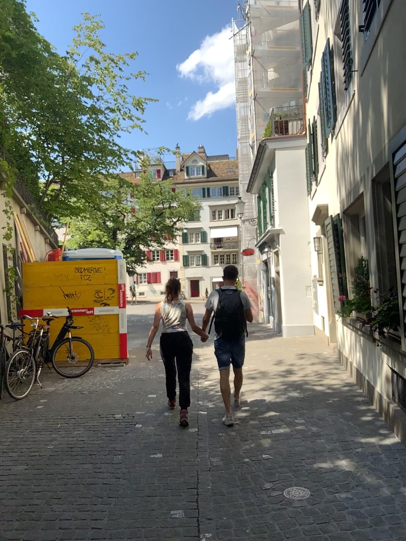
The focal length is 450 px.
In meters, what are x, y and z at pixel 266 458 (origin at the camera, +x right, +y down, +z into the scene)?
(0.52, 1.59, 3.81)

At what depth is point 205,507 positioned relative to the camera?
3.07 meters

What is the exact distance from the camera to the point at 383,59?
378 centimetres

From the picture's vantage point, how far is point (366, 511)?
9.29 feet

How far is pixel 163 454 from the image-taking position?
404 cm

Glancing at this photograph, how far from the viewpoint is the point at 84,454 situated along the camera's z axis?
4094mm

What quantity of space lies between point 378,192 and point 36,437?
4.14 metres

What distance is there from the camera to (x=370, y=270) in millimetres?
4805

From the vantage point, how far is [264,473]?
3521mm

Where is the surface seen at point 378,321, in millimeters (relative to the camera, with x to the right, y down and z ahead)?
(1587, 475, 4125)

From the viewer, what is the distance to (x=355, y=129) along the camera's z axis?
490cm

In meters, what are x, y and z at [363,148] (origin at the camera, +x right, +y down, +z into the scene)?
(1.61, -1.22, 4.56)

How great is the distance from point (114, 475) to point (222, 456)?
0.93 meters

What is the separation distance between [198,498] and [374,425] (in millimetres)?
2024

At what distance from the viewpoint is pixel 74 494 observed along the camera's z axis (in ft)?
10.8
